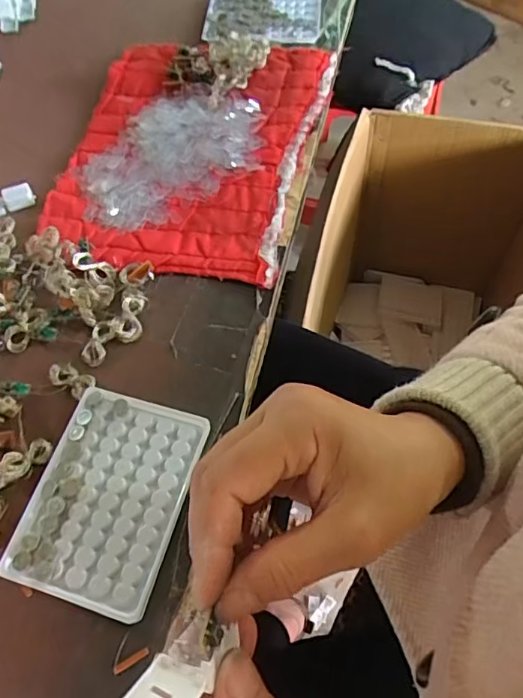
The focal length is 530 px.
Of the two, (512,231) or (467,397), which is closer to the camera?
(467,397)

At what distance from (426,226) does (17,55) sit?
0.751m

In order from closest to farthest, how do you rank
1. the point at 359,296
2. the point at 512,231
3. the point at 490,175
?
the point at 490,175
the point at 512,231
the point at 359,296

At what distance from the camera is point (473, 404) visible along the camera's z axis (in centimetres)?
25.7

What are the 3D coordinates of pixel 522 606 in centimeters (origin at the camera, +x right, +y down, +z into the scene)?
(9.9, 9.8, 20.4)

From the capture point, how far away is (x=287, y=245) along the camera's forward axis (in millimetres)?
459

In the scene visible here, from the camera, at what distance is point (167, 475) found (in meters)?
0.350

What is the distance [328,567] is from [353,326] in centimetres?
93.5

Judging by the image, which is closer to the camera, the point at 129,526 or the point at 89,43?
the point at 129,526

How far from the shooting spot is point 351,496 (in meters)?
0.206

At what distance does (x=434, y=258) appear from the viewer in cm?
110.8

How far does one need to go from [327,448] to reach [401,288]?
1010 millimetres

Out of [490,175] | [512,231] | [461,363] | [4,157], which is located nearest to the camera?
[461,363]

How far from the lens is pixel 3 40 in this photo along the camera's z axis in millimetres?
632

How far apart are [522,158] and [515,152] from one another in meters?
0.021

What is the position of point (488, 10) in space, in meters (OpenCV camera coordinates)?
(0.787, -1.172, 1.860)

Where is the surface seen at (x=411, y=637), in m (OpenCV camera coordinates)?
(0.098, 0.189, 0.352)

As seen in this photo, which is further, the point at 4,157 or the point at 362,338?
the point at 362,338

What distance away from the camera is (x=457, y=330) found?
3.662ft

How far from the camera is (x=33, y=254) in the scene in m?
0.450

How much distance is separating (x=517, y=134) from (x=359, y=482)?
31.51 inches

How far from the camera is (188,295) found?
43.5 centimetres

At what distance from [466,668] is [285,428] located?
0.437 ft
